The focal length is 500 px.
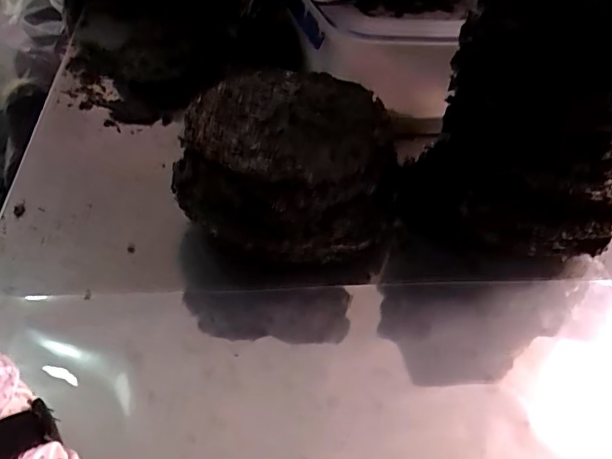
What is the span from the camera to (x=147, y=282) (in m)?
0.486

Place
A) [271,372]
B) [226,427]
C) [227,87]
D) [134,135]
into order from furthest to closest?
[134,135] → [227,87] → [271,372] → [226,427]

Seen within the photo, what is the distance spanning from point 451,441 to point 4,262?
17.58 inches

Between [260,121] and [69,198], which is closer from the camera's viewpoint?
[260,121]

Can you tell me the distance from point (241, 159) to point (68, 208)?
23.3 cm

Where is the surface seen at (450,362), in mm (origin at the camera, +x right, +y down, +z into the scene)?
(131, 121, 468)

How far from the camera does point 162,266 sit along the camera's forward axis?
0.507 meters

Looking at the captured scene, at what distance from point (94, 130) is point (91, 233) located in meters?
0.224

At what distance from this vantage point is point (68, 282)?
0.470 metres

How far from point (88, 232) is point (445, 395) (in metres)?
0.389

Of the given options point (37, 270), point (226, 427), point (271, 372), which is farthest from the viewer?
point (37, 270)

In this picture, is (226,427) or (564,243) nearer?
(226,427)

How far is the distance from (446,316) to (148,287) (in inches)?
11.48

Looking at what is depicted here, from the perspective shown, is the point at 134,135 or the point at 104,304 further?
the point at 134,135

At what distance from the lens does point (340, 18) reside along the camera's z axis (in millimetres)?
646

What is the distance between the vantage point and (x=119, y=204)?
571 mm

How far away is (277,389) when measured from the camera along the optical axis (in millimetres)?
415

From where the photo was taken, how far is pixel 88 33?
91.0cm

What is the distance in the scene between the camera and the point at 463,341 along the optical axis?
48.2 cm

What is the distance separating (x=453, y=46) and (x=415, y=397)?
437 millimetres

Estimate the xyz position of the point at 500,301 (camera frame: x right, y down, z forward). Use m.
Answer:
(0.197, 0.073, 0.524)

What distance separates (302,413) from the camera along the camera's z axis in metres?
0.402

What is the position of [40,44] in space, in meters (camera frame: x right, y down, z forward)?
(-0.744, -0.520, 1.356)
